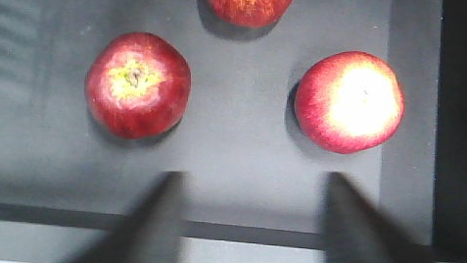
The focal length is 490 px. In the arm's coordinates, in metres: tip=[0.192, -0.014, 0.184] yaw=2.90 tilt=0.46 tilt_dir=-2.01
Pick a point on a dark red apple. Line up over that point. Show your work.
Dark red apple: at (138, 78)
Spot straight below the gripper: (218, 149)
Gap right in the image ≈ -0.057 m
Gap up in the image ≈ 0.050 m
Image right, in the arm's axes = (cos(yaw), sin(yaw)) = (cos(2.90), sin(2.90)) = (-0.971, 0.239)
Image up, in the arm's axes = (-sin(yaw), cos(yaw)) = (-0.239, -0.971)
Move = gap right · image right + gap up · image up = -0.057 · (-0.971, 0.239) + 0.050 · (-0.239, -0.971) = (0.043, -0.062) m
New position = tip + move = (0.192, -0.014) + (0.043, -0.062) = (0.235, -0.076) m
Distance to move = √(0.043² + (-0.062)²) = 0.075 m
Lined up before the move (within 0.02 m)? 0.075 ≥ 0.02, so no
